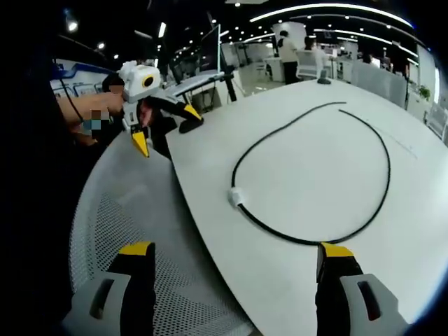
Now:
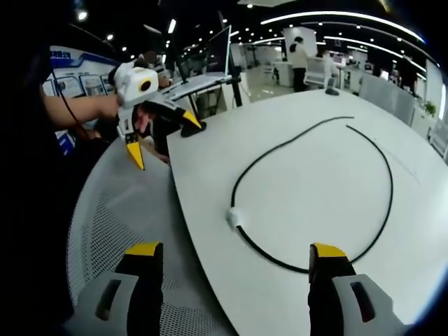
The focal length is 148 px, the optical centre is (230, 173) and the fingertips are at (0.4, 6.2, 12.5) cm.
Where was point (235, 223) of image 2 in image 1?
[236, 202]
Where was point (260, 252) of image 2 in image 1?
[262, 227]
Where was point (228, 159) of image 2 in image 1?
[227, 147]
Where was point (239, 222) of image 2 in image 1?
[240, 201]
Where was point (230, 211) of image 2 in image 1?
[231, 191]
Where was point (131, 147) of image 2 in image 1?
[136, 136]
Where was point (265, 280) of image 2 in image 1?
[270, 255]
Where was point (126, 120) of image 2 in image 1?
[131, 113]
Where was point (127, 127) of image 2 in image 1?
[132, 119]
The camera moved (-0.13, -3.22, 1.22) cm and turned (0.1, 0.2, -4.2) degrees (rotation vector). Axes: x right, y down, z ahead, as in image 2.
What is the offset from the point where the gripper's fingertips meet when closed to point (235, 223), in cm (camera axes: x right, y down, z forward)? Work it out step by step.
In image 1: (236, 202)
Lens distortion: too large to triangulate
Estimated depth ~ 22.6 cm
Right of the camera ~ 0.7 cm
Down from the camera ~ 7.9 cm
From the fingertips = (right, down, depth) - fingertips = (0.7, 7.9, 22.6) - (0.4, 6.2, 12.5) = (0.3, 1.7, 10.1) cm
Would closing now pinch that exact spot? no
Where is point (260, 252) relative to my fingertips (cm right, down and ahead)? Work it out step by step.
In image 1: (262, 227)
Lens distortion: too large to triangulate
Estimated depth ~ 19.0 cm
Right of the camera ~ 4.2 cm
Down from the camera ~ 11.3 cm
From the fingertips = (right, down, depth) - fingertips = (4.2, 11.3, 19.0) - (0.4, 6.2, 12.5) = (3.8, 5.1, 6.5) cm
Would closing now pinch that exact spot? no
